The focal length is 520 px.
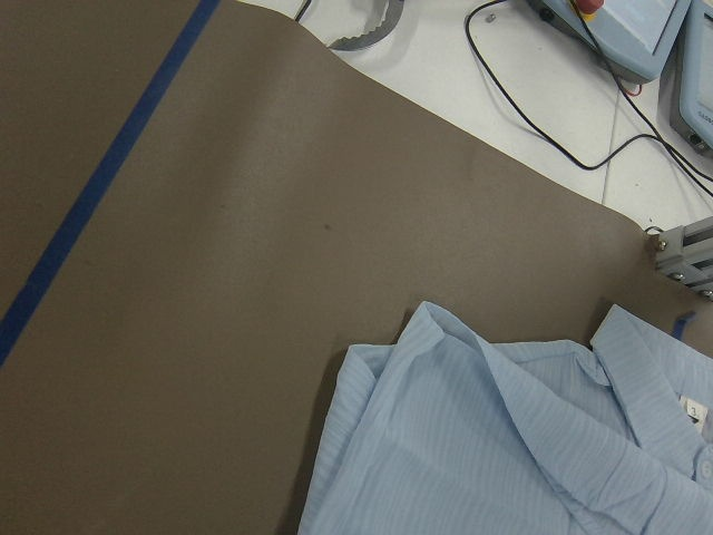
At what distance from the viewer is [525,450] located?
1.041 ft

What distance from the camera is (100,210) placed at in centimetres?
26.6

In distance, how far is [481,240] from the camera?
0.35m

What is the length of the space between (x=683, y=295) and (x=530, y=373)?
164mm

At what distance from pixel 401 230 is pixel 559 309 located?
12.7 cm

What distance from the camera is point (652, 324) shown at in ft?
1.26

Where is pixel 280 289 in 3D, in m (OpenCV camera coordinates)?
(-0.043, 0.010, 0.289)

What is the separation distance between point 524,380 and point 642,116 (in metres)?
0.44

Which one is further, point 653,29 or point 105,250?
point 653,29

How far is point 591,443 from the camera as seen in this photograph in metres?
0.33

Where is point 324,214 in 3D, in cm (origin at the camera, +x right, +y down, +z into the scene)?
(-1.9, -3.4, 31.2)

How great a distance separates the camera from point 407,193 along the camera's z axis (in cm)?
33.8

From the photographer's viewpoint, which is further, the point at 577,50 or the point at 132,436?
the point at 577,50

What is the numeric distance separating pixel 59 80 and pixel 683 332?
45.0 cm

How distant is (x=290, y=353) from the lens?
0.28 meters

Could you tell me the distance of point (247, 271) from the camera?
0.934 feet

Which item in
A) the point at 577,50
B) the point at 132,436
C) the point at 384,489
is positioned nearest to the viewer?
the point at 132,436

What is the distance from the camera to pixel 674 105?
24.83 inches

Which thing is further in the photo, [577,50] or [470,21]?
[577,50]

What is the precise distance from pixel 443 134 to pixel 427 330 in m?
0.14

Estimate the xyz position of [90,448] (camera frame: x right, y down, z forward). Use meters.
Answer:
(-0.121, 0.081, 0.235)

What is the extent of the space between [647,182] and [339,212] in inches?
17.48

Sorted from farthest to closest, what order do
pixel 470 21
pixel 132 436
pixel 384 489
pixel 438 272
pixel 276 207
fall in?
pixel 470 21, pixel 438 272, pixel 276 207, pixel 384 489, pixel 132 436
